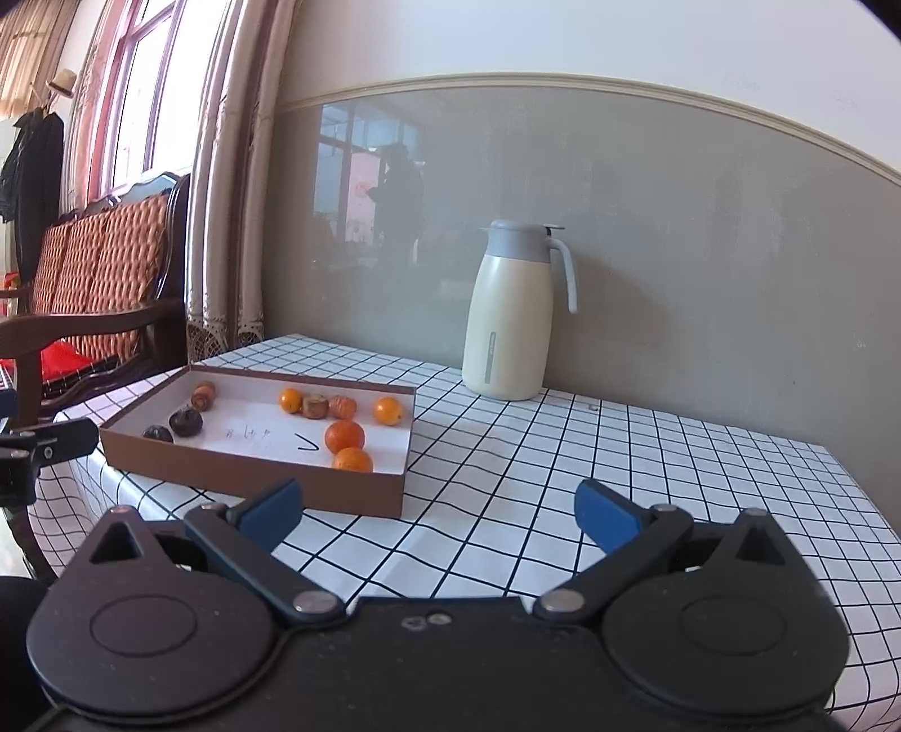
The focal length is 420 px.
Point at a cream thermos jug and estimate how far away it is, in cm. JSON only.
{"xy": [511, 308], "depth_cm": 60.9}
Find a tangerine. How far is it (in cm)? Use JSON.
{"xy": [342, 433], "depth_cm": 43.2}
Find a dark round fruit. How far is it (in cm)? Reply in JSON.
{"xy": [186, 423], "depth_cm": 42.6}
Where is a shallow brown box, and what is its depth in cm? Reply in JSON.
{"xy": [251, 446], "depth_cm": 44.0}
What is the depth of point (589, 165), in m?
0.62
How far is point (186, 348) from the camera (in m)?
0.93
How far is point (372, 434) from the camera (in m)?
0.50
